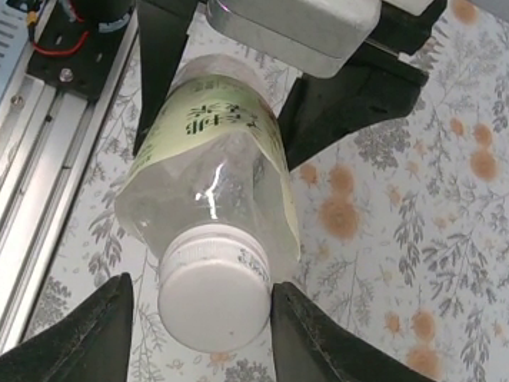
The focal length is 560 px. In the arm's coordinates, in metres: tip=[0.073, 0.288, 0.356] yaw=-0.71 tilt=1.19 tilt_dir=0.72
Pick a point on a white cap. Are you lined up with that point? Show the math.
White cap: at (212, 288)
Where the gripper would land, going straight down: (200, 293)
Gap right in the picture ≈ 0.002 m
Gap up in the picture ≈ 0.001 m
Picture right, in the arm's axes = (cos(yaw), sin(yaw)) = (cos(-0.71), sin(-0.71)) = (0.758, -0.652)
Picture up, in the arm's axes = (-sin(yaw), cos(yaw)) = (0.652, 0.758)
Move = gap right · picture right + gap up · picture up = 0.002 · (0.758, -0.652) + 0.001 · (0.652, 0.758) = (0.002, -0.001) m
New position = tip + move = (0.073, 0.288) + (0.002, -0.001) = (0.075, 0.287) m
Distance to move = √(0.002² + (-0.001)²) = 0.002 m
Lined up (within 0.02 m)? 0.002 < 0.02, so yes
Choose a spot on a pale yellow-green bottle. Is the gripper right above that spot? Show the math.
Pale yellow-green bottle: at (208, 159)
Where the gripper would land, going straight down: (200, 293)
Gap right in the picture ≈ 0.006 m
Gap up in the picture ≈ 0.045 m
Picture right, in the arm's axes = (cos(yaw), sin(yaw)) = (cos(-0.71), sin(-0.71)) = (0.758, -0.652)
Picture up, in the arm's axes = (-sin(yaw), cos(yaw)) = (0.652, 0.758)
Move = gap right · picture right + gap up · picture up = 0.006 · (0.758, -0.652) + 0.045 · (0.652, 0.758) = (0.034, 0.030) m
New position = tip + move = (0.073, 0.288) + (0.034, 0.030) = (0.107, 0.318) m
Distance to move = √(0.034² + 0.030²) = 0.045 m
Lined up (within 0.02 m)? 0.045 ≥ 0.02, so no
